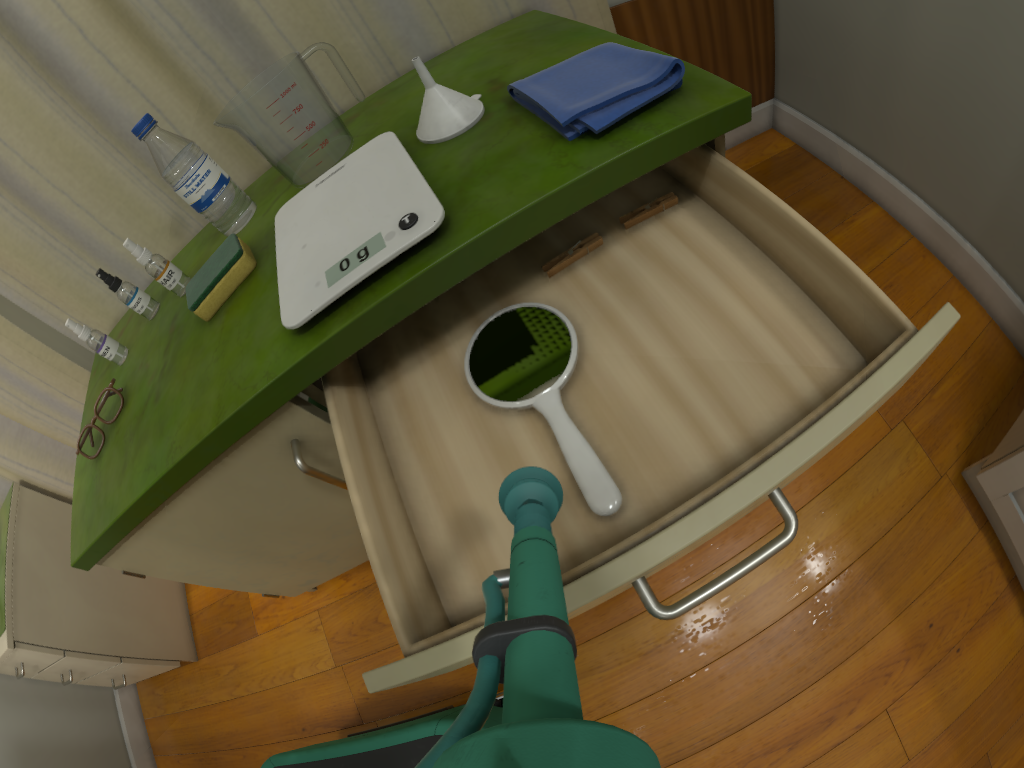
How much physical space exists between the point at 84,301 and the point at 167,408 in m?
0.455

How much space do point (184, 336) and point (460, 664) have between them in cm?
48.8

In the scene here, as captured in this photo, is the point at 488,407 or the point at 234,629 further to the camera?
the point at 234,629

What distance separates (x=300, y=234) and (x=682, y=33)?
2.907ft

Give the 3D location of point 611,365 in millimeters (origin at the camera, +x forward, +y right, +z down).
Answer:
(403, 90, -17)

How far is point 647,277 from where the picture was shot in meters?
0.429

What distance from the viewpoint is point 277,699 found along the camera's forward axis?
0.799 meters

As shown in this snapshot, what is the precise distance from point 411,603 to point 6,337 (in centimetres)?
90.6

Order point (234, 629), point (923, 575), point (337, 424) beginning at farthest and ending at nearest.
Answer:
point (234, 629) > point (923, 575) > point (337, 424)

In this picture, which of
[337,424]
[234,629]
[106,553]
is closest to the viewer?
[337,424]

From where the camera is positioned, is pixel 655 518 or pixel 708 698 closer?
pixel 655 518

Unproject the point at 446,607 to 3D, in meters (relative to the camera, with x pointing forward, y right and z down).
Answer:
(0.358, -0.057, 0.195)

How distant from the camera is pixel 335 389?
0.417 metres

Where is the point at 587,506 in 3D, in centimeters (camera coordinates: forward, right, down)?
(35.7, 6.2, 10.0)

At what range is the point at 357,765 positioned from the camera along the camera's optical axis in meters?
0.459

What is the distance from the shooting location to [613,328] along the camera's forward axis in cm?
41.8

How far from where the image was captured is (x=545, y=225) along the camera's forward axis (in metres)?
0.355

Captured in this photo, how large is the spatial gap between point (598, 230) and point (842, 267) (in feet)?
0.869

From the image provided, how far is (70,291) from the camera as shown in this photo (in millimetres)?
522

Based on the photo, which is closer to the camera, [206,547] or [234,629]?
[206,547]

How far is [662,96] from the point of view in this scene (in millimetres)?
344

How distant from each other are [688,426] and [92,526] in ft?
2.391

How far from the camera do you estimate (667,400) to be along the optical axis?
37.1 centimetres
